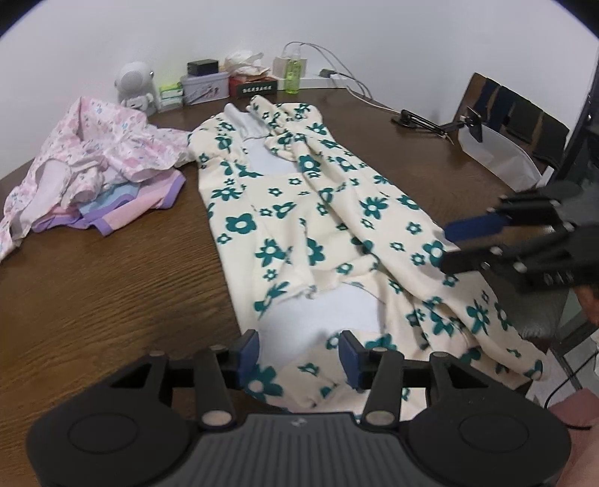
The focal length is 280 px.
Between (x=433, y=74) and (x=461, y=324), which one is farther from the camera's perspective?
(x=433, y=74)

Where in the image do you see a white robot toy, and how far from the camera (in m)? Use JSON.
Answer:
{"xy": [132, 84], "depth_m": 0.390}

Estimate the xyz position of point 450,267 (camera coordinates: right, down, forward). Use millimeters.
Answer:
(111, 0, 183)

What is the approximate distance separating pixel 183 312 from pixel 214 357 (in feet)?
0.395

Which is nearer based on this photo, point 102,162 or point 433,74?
point 102,162

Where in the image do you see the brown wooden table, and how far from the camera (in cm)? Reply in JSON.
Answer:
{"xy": [94, 299], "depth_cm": 19.4}

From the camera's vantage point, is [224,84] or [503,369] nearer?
[503,369]

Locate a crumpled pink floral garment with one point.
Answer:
(94, 149)

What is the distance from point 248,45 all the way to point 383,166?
47.8 centimetres

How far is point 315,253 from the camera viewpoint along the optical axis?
0.241 metres

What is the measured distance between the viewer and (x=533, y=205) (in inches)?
6.31

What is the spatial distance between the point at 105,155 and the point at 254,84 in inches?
15.64

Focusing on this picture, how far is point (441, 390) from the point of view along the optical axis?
0.219ft

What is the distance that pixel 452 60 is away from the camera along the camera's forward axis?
2.573ft

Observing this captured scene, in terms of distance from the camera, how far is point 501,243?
14.8 centimetres

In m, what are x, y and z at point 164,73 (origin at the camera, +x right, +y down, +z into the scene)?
(-0.303, -0.439, 0.457)

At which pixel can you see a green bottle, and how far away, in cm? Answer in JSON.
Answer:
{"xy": [292, 77], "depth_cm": 55.0}

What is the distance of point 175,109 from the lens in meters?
0.481

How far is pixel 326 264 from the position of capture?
235 mm

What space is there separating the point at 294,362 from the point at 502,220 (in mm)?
199

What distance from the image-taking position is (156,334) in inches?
7.31
